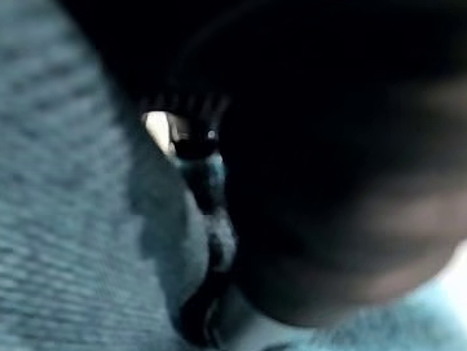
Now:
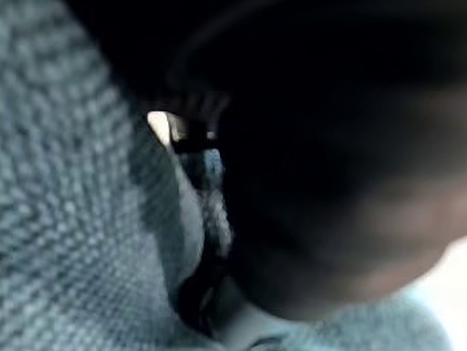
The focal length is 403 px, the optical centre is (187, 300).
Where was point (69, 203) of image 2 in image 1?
moved
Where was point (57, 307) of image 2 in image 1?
moved
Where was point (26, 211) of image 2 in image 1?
moved
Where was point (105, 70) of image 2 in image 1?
moved
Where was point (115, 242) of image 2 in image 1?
moved
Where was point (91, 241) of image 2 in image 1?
moved
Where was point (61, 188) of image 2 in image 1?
moved
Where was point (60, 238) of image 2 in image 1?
moved
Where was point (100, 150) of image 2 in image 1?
moved
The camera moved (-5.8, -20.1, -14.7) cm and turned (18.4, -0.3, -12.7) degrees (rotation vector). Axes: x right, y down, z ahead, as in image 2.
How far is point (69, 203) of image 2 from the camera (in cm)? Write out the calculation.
Same point in image 1: it moved, so can't triangulate
Depth: about 6.4 cm
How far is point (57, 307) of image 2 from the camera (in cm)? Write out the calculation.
Same point in image 1: it moved, so can't triangulate
Depth: about 6.5 cm
